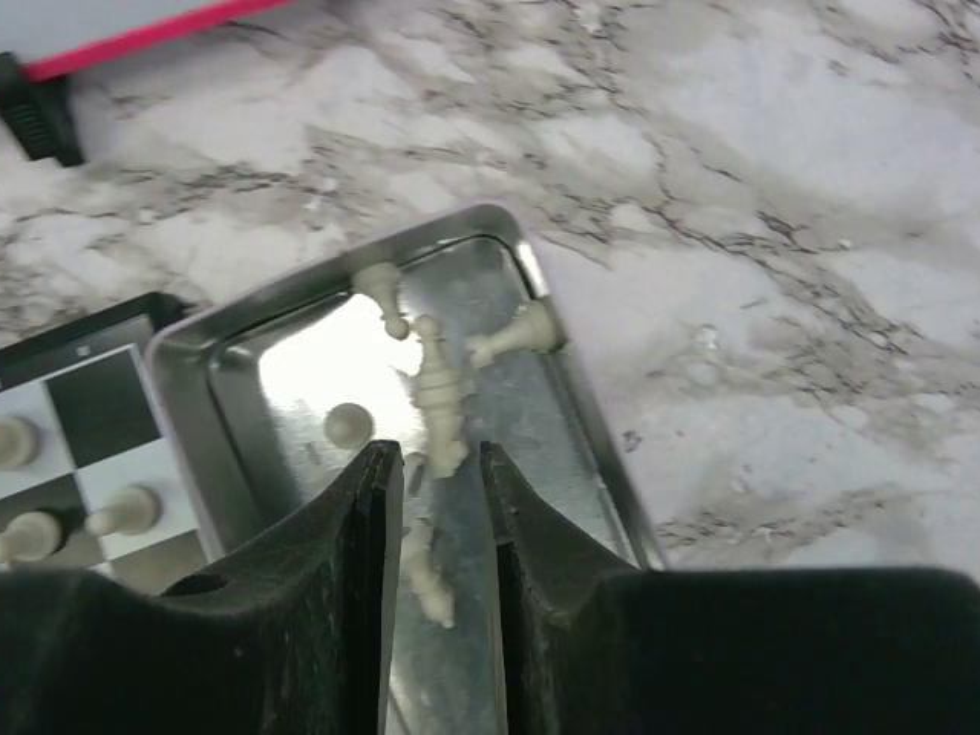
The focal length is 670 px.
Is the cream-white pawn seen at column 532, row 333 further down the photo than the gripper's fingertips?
No
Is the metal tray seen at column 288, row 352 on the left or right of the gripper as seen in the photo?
Left
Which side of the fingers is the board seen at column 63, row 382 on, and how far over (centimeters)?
Left 12.6cm
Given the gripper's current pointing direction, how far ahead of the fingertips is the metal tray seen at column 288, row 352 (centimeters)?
7.3cm
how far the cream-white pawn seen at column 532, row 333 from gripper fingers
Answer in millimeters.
78mm
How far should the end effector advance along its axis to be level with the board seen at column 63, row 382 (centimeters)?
5.6cm
